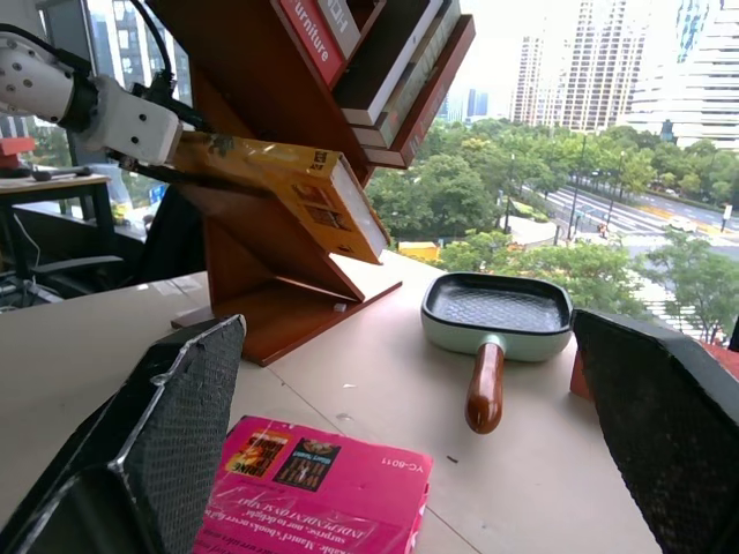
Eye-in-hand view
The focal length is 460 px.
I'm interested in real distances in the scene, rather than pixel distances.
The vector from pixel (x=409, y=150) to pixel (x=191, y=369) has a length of 453 mm.
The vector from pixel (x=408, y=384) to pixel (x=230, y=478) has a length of 187 mm.
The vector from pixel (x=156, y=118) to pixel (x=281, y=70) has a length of 133 mm.
